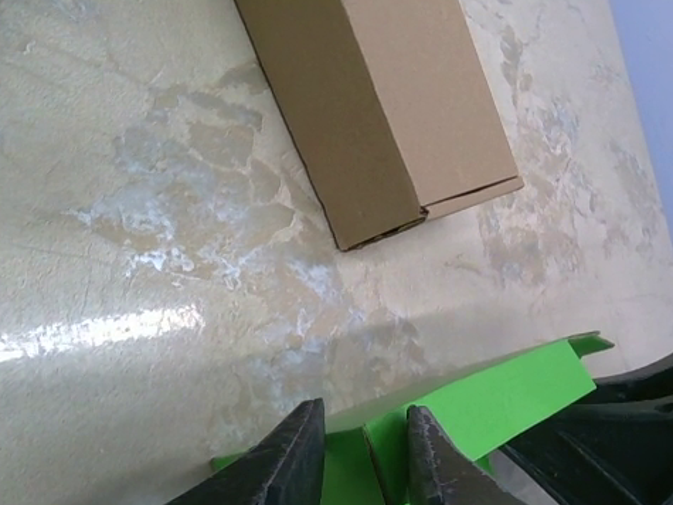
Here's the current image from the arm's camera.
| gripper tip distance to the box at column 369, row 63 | 0.14 metres |
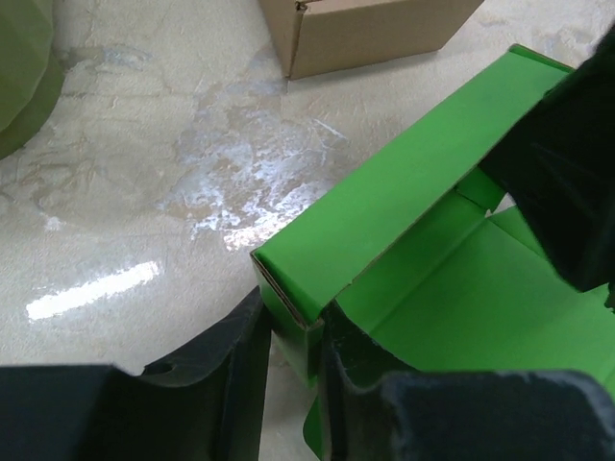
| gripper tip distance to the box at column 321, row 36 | 0.11 metres |
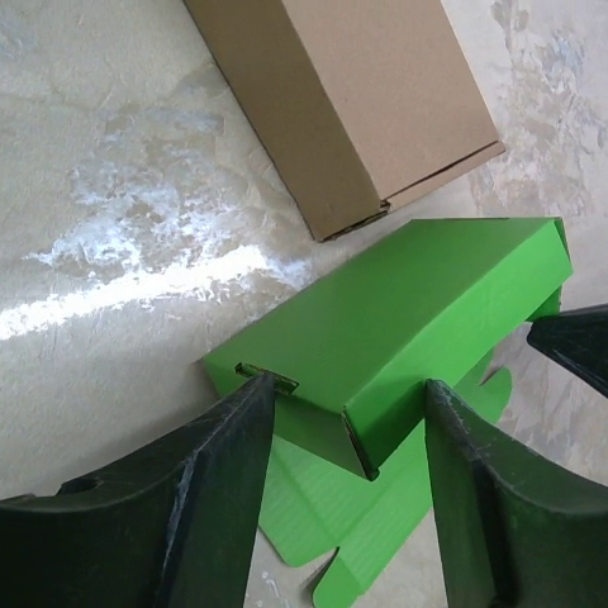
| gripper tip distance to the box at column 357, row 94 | 0.11 metres |
